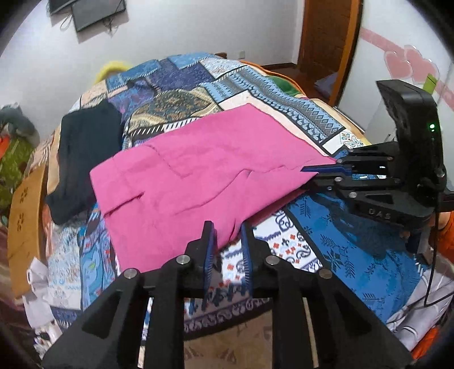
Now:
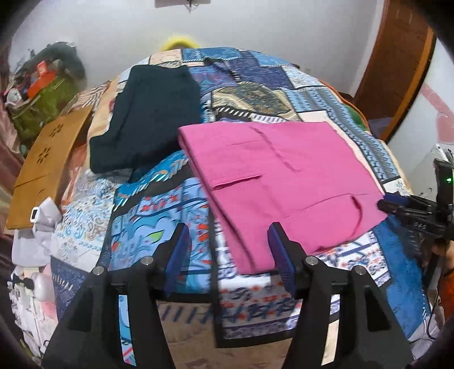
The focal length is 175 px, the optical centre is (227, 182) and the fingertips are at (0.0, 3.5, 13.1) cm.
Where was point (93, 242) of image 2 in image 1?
[74, 283]
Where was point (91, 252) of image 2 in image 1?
[75, 292]
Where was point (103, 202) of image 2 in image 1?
[71, 248]
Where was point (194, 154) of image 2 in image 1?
[95, 192]
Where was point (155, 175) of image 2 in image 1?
[91, 215]
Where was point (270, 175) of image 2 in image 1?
[155, 189]
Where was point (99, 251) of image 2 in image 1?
[79, 289]
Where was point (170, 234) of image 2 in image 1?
[98, 262]
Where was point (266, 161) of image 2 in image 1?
[154, 176]
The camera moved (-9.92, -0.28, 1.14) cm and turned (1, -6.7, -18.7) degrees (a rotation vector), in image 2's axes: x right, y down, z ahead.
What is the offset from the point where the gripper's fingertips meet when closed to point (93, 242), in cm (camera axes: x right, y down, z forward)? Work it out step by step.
In image 1: (74, 283)
Lens distortion: too large to triangulate
Depth by eye ≈ 21.7 cm
Right of the camera ≈ -22.6 cm
Down from the camera ≈ 10.1 cm
From the fingertips = (right, down, depth) - fingertips = (-22.6, 10.1, 21.7) - (0.0, 3.5, 13.1) = (-22.6, 6.6, 8.6) cm
Would closing now pinch that exact spot? no
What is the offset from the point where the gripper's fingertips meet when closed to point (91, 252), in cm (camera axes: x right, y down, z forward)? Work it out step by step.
In image 1: (75, 292)
Lens distortion: too large to triangulate
Depth by eye ≈ 20.5 cm
Right of the camera ≈ -22.4 cm
Down from the camera ≈ 11.5 cm
From the fingertips = (right, down, depth) - fingertips = (-22.4, 11.5, 20.5) - (0.0, 3.5, 13.1) = (-22.4, 8.0, 7.4) cm
Would closing now pinch that exact spot? no
